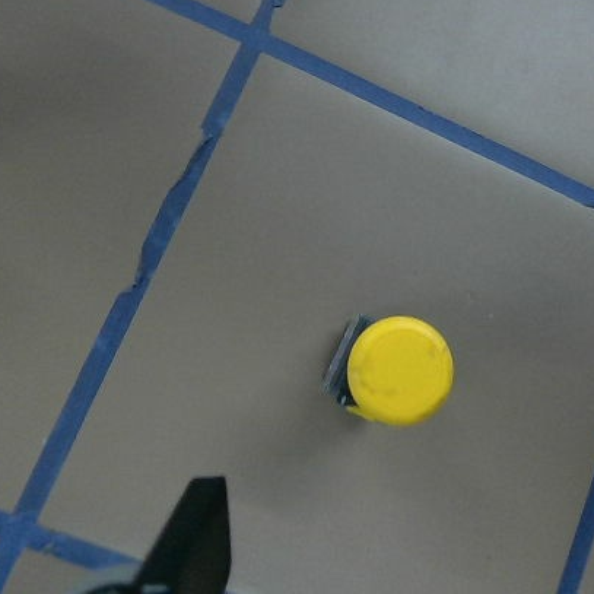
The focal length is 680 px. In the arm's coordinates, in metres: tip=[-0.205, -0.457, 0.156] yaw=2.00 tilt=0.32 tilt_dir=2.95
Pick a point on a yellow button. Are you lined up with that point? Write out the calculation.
Yellow button: at (400, 364)
Spot straight below the gripper: (345, 428)
Offset right in the picture ≈ 0.010 m
Offset up in the picture ≈ 0.029 m
Picture right, in the arm's axes = (cos(yaw), sin(yaw)) = (cos(2.00), sin(2.00)) = (-0.416, 0.909)
Picture up, in the arm's axes = (-sin(yaw), cos(yaw)) = (-0.909, -0.416)
Move = offset right · picture right + offset up · picture up = 0.010 · (-0.416, 0.909) + 0.029 · (-0.909, -0.416) = (-0.031, -0.003) m
Target = tip + move = (-0.205, -0.457) + (-0.031, -0.003) = (-0.236, -0.460) m
Length of the move = √((-0.031)² + (-0.003)²) = 0.031 m
Lined up (within 0.02 m)? 0.031 ≥ 0.02, so no
